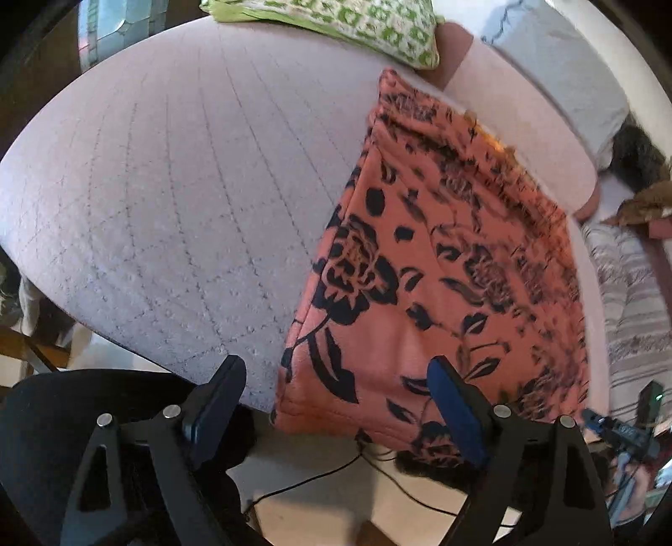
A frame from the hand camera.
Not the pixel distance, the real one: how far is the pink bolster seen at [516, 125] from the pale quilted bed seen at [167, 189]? roughly 87 centimetres
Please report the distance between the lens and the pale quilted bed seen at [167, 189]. I'd estimate 16 centimetres.
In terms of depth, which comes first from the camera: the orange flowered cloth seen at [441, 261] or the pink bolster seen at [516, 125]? That's the orange flowered cloth.
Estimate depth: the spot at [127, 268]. Close to 14 centimetres.
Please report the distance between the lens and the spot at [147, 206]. 16 centimetres, roughly.
